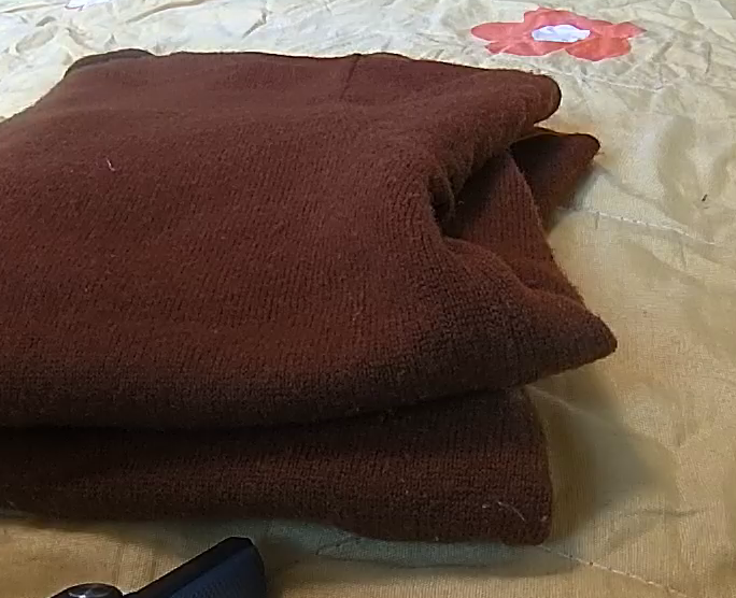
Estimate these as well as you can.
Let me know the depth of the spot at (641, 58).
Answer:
37.7 centimetres.
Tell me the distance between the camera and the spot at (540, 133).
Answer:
27.1 centimetres.
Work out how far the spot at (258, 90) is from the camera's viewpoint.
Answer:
29.0 centimetres.
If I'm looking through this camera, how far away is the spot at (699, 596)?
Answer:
12.9 centimetres.
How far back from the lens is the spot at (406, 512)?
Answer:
14.1 centimetres.
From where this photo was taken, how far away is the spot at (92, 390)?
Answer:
14.7 centimetres.
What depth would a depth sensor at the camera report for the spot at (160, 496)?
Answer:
15.2 centimetres.
